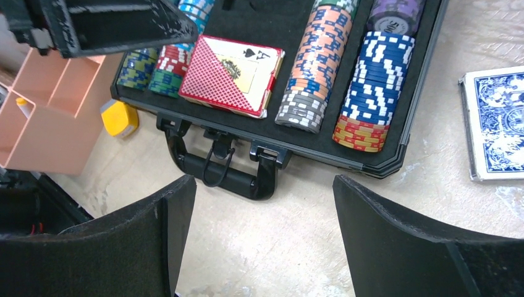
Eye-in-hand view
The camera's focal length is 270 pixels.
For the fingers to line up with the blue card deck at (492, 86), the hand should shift 7.3 in to the right.
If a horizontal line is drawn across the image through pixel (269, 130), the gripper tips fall below it.
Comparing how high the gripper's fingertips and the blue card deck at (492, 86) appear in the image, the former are lower.
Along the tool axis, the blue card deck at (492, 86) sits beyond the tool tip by 3.7 in.
